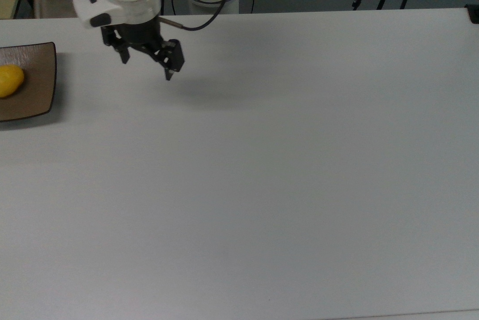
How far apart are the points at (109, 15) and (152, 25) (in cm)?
7.4
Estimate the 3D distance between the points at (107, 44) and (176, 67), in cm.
14.0
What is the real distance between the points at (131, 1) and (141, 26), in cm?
6.1
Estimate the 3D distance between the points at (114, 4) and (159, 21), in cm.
9.6
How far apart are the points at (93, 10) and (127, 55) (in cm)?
19.7
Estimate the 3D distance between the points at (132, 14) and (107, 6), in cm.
3.7
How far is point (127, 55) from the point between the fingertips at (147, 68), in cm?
4.5
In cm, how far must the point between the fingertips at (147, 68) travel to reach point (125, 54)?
4.8
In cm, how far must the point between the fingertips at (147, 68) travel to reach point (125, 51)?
5.0
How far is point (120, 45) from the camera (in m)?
0.720
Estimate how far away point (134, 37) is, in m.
0.651
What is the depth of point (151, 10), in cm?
60.7
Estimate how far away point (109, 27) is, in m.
0.700
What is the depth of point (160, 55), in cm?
72.3
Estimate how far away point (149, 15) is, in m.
0.612
